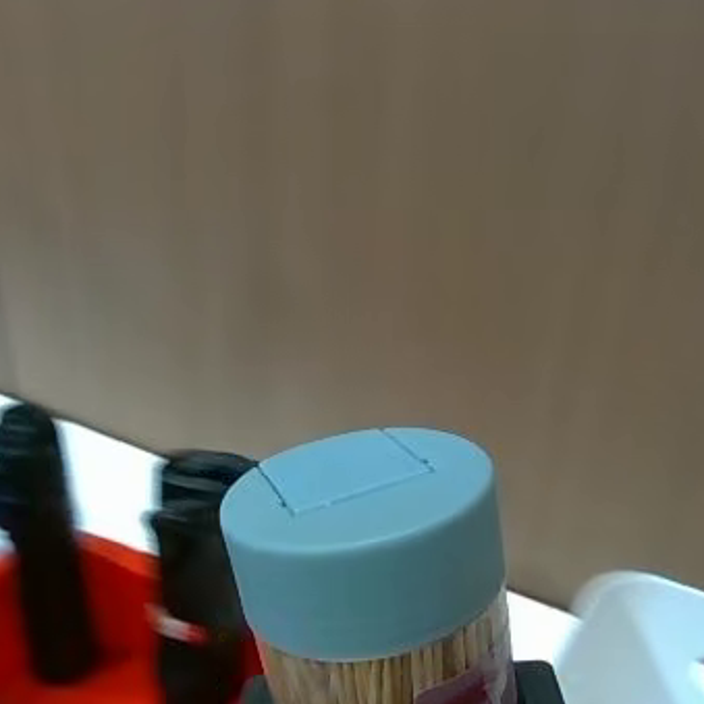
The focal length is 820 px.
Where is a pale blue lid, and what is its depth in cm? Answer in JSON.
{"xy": [360, 534], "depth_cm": 12.0}
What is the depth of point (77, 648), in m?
0.441
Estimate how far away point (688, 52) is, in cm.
35.0
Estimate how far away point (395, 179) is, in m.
0.442
